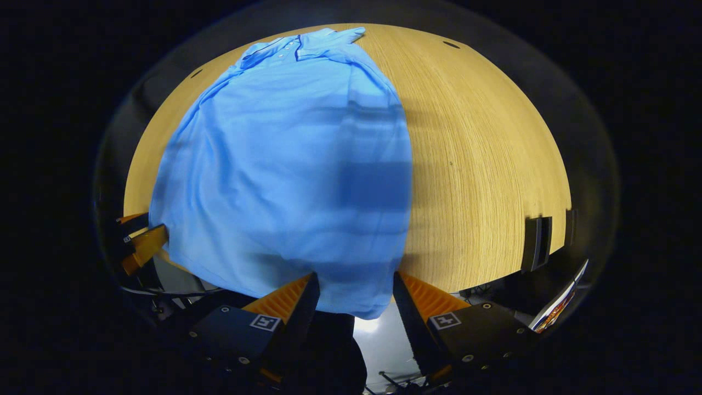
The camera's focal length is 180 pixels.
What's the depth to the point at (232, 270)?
5.0 inches
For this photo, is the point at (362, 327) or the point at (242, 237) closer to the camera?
the point at (242, 237)
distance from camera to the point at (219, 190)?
5.2 inches
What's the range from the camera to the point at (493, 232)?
5.0 inches
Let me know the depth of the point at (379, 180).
5.2 inches
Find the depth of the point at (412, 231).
5.1 inches
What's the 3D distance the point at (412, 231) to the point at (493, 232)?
3.6 inches
